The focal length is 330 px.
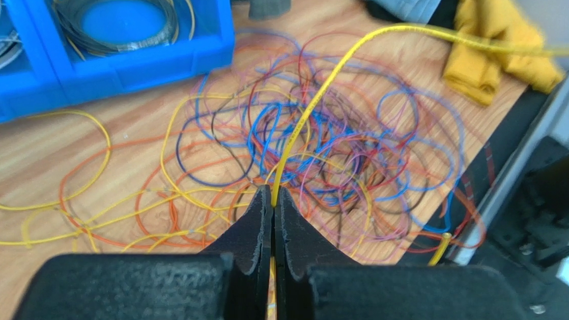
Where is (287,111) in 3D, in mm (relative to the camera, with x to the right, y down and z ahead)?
(3, -52, 353)

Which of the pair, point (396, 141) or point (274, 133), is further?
point (396, 141)

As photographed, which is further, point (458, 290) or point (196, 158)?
point (196, 158)

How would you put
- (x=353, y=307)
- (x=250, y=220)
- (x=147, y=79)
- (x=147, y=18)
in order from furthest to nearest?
1. (x=147, y=18)
2. (x=147, y=79)
3. (x=250, y=220)
4. (x=353, y=307)

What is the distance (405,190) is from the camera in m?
0.339

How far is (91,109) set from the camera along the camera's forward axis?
30.3 cm

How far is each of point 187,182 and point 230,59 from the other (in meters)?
0.131

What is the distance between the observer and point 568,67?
551mm

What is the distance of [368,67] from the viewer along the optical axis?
0.423 m

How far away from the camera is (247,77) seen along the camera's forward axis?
367mm

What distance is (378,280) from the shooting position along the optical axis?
3.2 centimetres

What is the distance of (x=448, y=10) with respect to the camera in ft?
1.660

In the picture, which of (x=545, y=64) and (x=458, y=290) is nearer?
(x=458, y=290)

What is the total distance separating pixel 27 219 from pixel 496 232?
41.9 cm

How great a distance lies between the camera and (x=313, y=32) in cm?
43.3

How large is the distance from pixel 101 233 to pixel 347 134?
0.797ft

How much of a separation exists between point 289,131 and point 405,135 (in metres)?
0.137

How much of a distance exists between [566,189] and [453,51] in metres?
0.232

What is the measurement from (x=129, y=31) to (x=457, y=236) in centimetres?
40.7

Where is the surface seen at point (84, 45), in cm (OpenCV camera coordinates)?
(-20.3, -11.7, 32.4)

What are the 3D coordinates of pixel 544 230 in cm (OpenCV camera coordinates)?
(26.5, 7.2, 34.2)

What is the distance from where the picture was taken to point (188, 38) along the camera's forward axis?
1.198 ft

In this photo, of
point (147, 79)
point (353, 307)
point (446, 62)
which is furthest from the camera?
point (446, 62)
